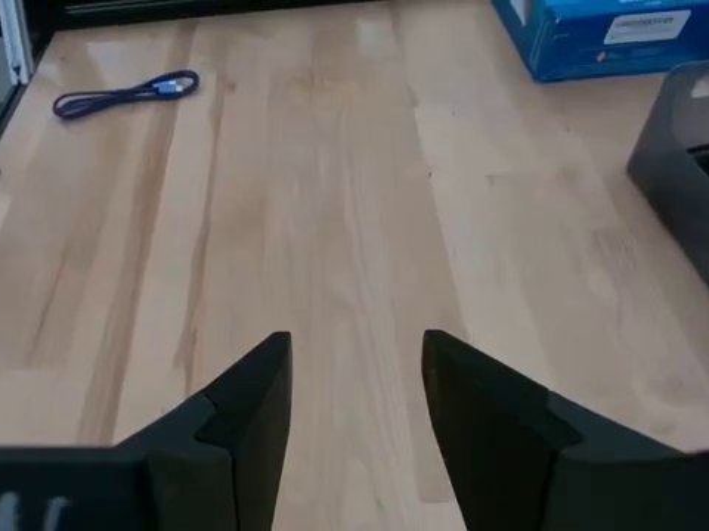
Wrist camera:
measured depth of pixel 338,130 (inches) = 17.7
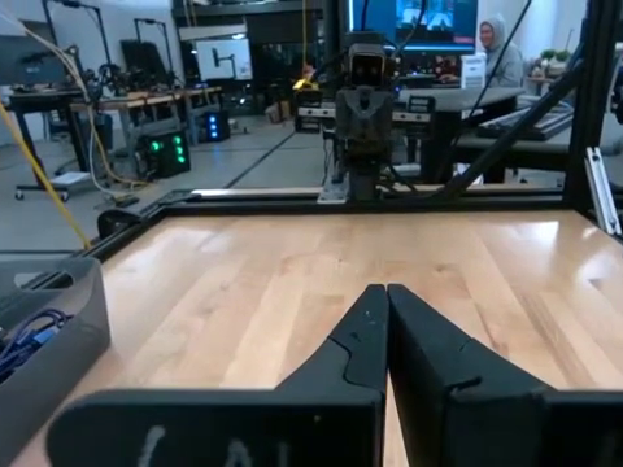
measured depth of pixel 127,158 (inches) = 183.2
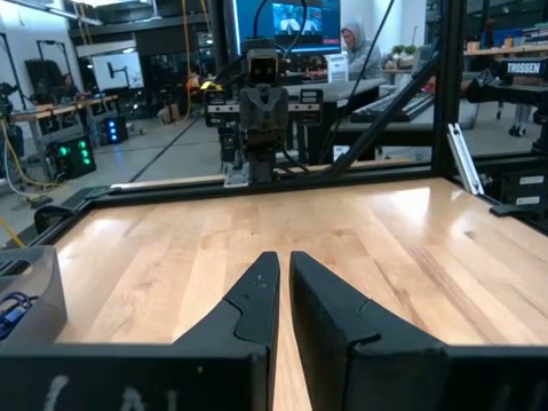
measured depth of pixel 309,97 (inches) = 23.3
